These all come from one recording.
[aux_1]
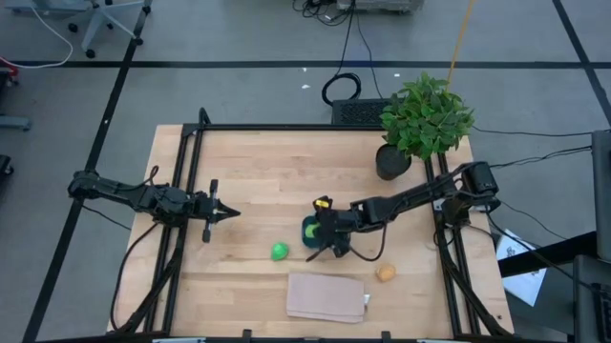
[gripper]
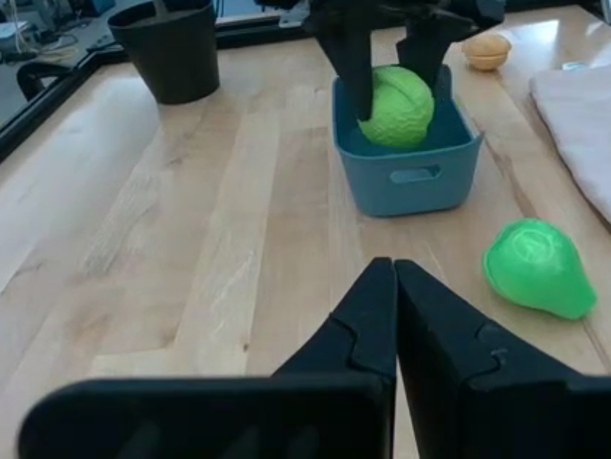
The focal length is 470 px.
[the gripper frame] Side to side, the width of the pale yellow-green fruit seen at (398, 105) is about 4.1 centimetres.
